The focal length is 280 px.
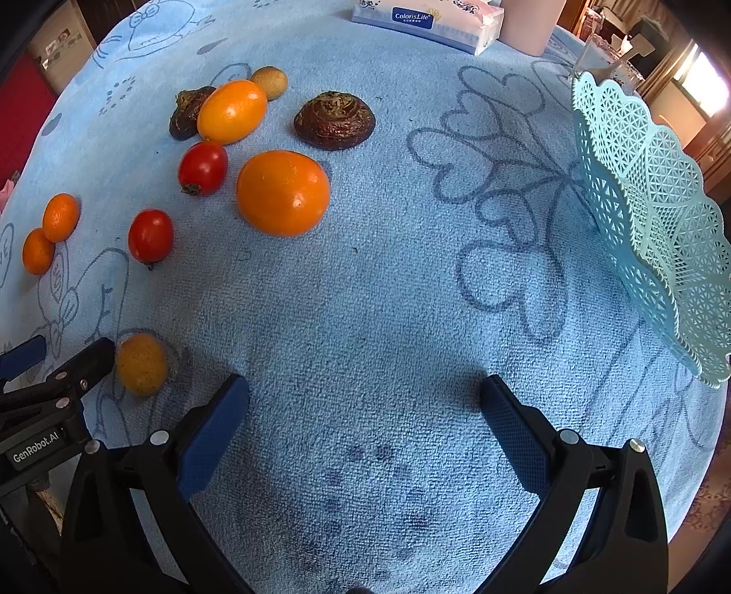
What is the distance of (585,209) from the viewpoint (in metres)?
0.124

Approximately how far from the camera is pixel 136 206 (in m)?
0.126

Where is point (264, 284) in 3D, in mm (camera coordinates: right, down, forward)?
(-42, -7, 115)

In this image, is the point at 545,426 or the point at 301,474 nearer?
the point at 545,426

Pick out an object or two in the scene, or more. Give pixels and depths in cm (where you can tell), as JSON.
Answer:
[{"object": "big kumquat", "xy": [283, 193], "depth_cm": 9.8}, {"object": "pink container", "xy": [525, 23]}, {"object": "turquoise lattice basket", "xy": [658, 219]}, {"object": "tissue pack", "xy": [429, 18]}, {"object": "towel", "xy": [365, 297], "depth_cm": 11.3}]

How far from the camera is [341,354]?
0.356 feet

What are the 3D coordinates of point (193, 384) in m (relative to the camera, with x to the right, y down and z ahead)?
(-0.075, 0.038, 0.104)

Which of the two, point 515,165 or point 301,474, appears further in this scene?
point 515,165

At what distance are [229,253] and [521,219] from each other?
0.468ft

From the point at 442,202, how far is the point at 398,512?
14.0cm

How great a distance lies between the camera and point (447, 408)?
0.103 metres

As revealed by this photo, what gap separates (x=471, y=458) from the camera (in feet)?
0.319

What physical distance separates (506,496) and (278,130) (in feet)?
0.730

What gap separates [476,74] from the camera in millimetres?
148

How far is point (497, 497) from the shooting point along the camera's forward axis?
91 millimetres

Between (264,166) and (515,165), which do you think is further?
(515,165)

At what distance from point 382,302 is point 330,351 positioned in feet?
0.093

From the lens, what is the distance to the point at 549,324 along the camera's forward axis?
0.110 m
